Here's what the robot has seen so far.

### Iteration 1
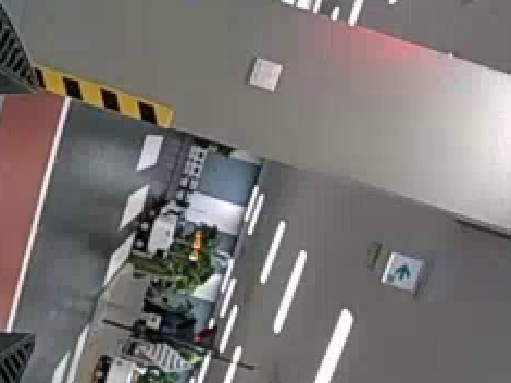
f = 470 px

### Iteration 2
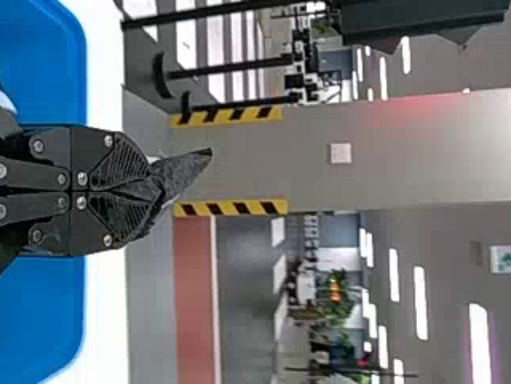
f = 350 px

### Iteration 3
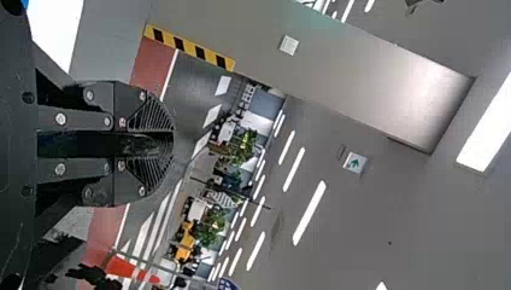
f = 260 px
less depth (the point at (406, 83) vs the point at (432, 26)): The point at (406, 83).
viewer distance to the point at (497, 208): 5.2 feet.
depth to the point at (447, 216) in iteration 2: 15.3 feet.
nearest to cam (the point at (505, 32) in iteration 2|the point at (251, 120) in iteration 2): The point at (251, 120) in iteration 2.
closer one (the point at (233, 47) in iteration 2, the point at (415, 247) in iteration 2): The point at (233, 47) in iteration 2.
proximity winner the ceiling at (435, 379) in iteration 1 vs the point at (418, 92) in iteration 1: The point at (418, 92) in iteration 1.
